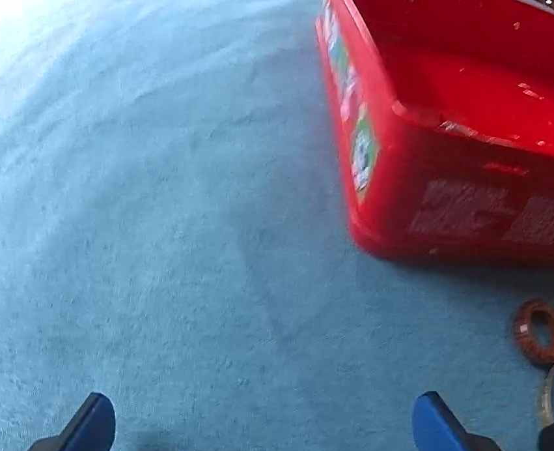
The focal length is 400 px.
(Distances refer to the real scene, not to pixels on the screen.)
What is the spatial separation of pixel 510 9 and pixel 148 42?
0.290 metres

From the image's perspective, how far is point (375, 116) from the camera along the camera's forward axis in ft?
0.425

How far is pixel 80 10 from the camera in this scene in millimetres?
337

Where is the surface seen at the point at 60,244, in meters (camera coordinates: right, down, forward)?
(-0.092, 0.005, 0.153)

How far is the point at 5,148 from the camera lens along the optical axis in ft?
0.637

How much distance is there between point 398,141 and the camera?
116 millimetres

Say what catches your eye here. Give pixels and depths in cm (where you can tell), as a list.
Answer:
- blue cloth [66,189]: 17.3 cm
- ring [540,333]

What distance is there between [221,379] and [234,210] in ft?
0.235

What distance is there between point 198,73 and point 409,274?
17.5 cm

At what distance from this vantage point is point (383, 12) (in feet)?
0.907

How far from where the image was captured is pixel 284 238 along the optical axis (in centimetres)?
15.9

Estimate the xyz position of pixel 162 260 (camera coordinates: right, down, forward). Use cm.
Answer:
(-4.4, 1.3, 15.0)

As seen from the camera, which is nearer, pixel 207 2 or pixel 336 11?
pixel 336 11

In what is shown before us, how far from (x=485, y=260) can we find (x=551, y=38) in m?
0.271

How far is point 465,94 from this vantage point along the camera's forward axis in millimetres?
248

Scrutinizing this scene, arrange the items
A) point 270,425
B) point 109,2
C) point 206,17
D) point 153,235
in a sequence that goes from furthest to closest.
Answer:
point 109,2 → point 206,17 → point 153,235 → point 270,425

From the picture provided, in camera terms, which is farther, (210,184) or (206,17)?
(206,17)

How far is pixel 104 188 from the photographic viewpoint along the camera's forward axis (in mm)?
174
